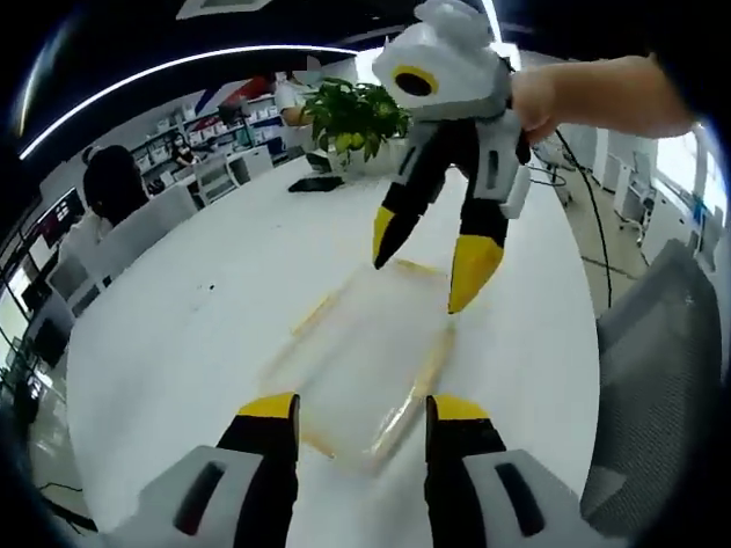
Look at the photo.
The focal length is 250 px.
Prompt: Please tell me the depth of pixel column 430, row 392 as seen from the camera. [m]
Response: Maybe 0.203 m.

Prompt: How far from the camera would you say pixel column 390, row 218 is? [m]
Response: I'd say 0.192 m.

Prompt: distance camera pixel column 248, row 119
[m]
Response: About 3.683 m.

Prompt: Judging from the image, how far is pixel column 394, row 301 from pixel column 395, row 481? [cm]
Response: Approximately 20.5 cm.

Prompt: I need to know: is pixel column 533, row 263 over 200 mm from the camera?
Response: Yes.

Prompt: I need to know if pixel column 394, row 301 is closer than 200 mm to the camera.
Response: No.

